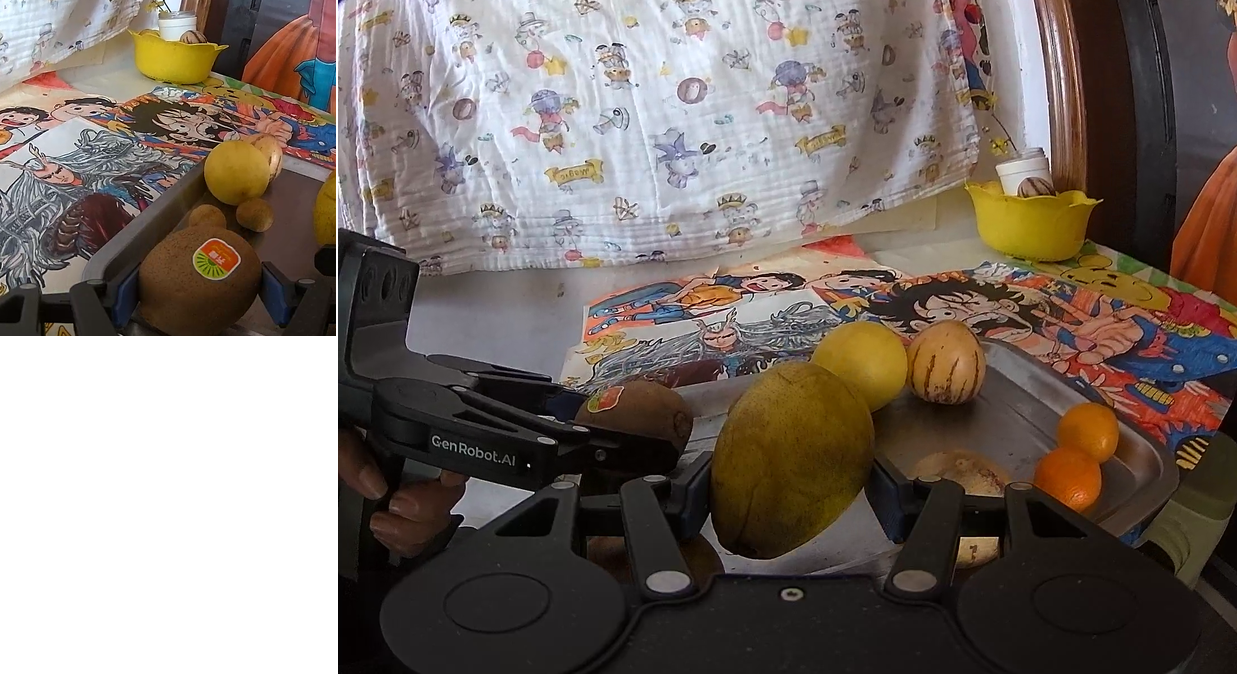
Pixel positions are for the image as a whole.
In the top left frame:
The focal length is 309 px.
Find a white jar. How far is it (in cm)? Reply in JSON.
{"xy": [177, 25], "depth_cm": 55.7}
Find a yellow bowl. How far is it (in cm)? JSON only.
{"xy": [175, 61], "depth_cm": 57.4}
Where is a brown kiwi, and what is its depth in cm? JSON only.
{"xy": [198, 283], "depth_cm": 11.7}
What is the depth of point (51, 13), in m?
0.344
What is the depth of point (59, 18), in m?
0.366
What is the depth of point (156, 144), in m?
0.342
